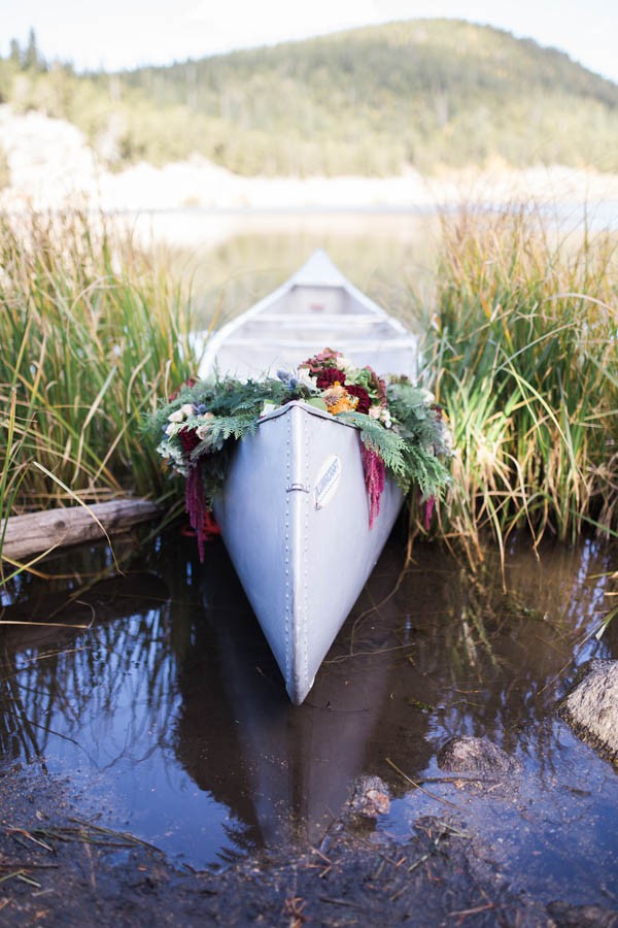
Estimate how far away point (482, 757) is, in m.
2.609
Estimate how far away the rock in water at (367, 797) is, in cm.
243.6
